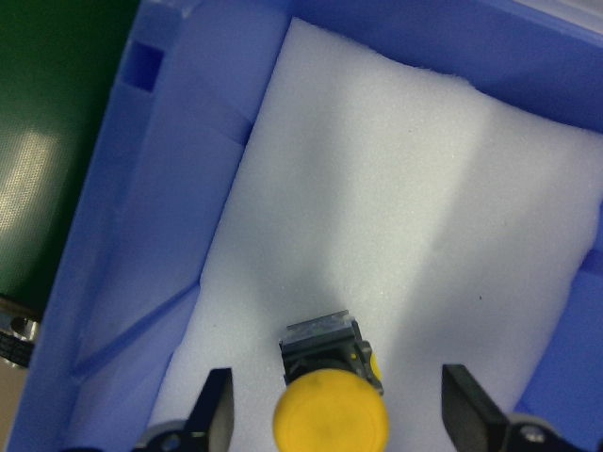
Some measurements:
How far from the camera would you say the spot at pixel [198, 257] is? -> 20.1 centimeters
which is deeper the spot at pixel [320, 52] or the spot at pixel [57, 236] -> the spot at pixel [320, 52]
Guess how far the spot at pixel [5, 250] is from the lens. -> 17.9 centimeters
depth from camera for the spot at pixel [431, 33] -> 18.9 centimeters
Tell me the distance from the viewpoint to the spot at pixel [540, 206]. -> 20.8 centimeters
In this photo, does the spot at pixel [488, 312] lie less than 52 centimeters from the point the shot was taken from? Reply YES or NO. -> YES
